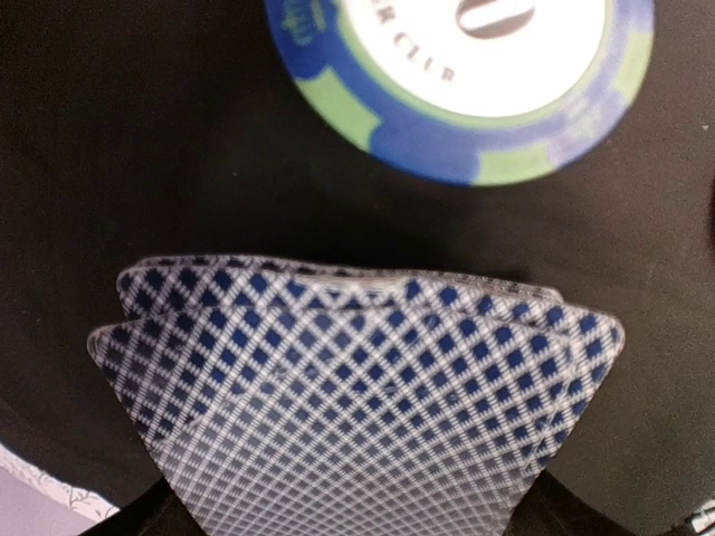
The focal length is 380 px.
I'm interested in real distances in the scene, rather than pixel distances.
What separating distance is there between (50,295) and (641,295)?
0.130 metres

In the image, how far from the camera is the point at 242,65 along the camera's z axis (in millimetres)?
47

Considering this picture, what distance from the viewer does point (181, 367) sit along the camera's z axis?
0.143ft

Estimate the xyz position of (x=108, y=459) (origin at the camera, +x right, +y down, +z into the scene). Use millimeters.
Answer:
(-85, 68, 101)

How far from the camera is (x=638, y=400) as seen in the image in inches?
3.03

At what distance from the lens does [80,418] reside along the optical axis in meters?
0.090

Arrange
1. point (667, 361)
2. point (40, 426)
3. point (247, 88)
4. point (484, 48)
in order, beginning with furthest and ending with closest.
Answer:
point (40, 426) > point (667, 361) > point (247, 88) > point (484, 48)

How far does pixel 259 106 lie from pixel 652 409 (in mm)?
120

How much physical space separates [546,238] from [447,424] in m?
0.035

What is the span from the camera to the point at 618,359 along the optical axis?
72 mm

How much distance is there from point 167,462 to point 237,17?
69 millimetres

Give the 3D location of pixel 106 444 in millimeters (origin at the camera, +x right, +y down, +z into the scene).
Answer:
(-81, 59, 96)

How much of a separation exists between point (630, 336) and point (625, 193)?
3.5cm

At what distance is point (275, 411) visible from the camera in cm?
4.6

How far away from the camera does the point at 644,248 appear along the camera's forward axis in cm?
5.9

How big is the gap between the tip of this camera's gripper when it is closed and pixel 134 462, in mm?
75

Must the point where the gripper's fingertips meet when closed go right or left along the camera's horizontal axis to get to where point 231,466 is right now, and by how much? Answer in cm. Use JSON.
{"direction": "left", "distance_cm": 2.0}

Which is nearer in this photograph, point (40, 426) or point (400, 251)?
point (400, 251)

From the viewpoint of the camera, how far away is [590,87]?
0.099 feet

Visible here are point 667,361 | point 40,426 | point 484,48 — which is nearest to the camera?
point 484,48

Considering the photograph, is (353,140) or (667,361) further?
(667,361)

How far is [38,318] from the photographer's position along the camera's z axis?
0.234 feet

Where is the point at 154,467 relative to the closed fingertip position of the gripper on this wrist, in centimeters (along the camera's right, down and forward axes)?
(-6.5, 1.5, 0.6)

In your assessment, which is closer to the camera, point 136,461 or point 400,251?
point 400,251

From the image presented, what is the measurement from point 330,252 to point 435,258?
0.68 inches

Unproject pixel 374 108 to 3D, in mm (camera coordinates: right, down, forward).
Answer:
(2, -14, 33)
